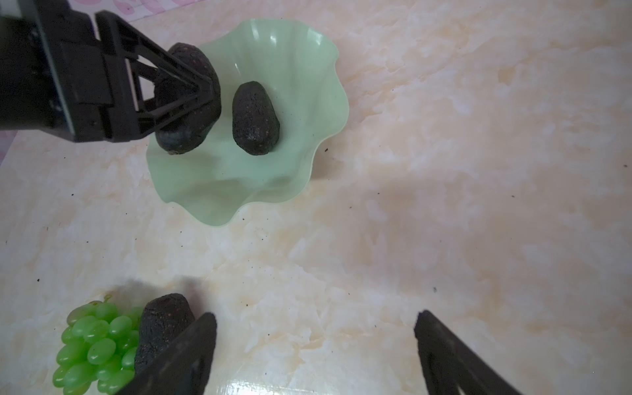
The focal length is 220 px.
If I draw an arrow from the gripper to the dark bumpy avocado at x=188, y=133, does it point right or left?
Left.

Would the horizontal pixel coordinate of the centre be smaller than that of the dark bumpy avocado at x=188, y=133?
No.

